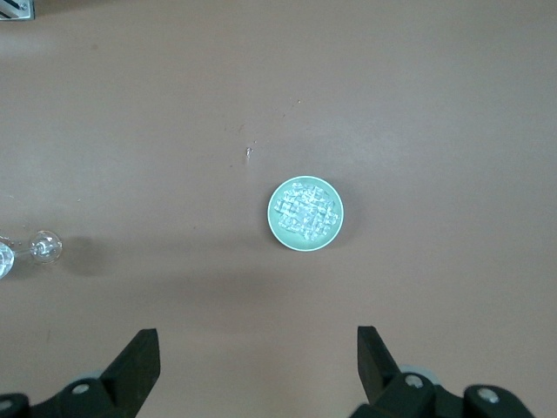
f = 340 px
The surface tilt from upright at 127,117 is 90 degrees.
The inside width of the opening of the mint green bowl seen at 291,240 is 0.13 m.
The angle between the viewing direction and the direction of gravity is 6 degrees.
